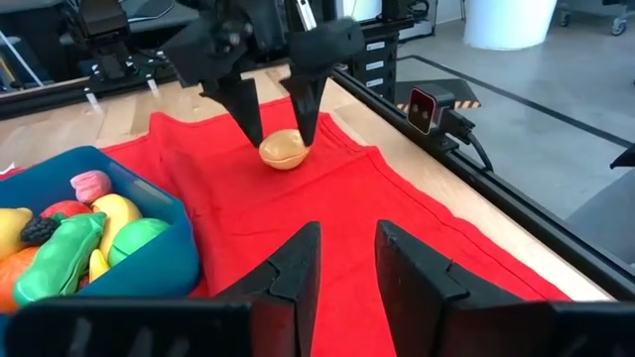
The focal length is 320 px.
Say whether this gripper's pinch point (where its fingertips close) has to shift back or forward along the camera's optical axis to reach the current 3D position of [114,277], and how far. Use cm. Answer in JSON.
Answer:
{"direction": "forward", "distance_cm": 7.4}

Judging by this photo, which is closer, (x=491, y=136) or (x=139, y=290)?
(x=139, y=290)

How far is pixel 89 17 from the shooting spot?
519 mm

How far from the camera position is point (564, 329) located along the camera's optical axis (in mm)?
35

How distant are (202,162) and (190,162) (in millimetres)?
16

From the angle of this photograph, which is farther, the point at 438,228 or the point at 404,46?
the point at 404,46

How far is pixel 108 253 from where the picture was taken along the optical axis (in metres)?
0.226

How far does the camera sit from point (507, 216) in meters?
0.270

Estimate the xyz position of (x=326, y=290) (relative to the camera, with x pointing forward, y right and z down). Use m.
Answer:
(0.229, 0.005, 0.077)

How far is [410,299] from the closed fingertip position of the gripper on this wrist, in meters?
0.036

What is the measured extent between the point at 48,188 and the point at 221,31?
0.731 ft

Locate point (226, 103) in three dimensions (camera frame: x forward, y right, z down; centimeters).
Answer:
(32.7, -9.6, -8.0)

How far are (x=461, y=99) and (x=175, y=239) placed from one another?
7.861ft

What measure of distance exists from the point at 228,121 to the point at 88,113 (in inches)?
11.31

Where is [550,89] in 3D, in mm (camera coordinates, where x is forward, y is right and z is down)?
(2240, 1618, -652)

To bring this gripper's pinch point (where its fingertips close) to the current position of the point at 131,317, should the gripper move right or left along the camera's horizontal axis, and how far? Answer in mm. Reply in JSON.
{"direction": "left", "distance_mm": 31}

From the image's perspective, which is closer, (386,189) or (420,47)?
(386,189)

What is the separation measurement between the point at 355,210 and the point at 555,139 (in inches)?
76.99

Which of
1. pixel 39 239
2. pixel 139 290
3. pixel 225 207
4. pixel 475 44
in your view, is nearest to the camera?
pixel 139 290

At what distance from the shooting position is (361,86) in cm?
50.8

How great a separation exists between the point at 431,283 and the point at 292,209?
0.242 m

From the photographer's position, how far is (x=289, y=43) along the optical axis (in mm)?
257

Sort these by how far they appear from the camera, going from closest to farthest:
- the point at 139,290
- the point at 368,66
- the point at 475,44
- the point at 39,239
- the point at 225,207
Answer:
the point at 139,290
the point at 39,239
the point at 225,207
the point at 368,66
the point at 475,44

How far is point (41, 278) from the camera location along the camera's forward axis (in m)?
0.198

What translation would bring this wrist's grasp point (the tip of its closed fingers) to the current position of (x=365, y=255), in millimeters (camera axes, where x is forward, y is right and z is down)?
(141, 25, 38)

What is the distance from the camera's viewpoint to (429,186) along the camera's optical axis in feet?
1.014

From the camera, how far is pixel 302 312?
6.7cm
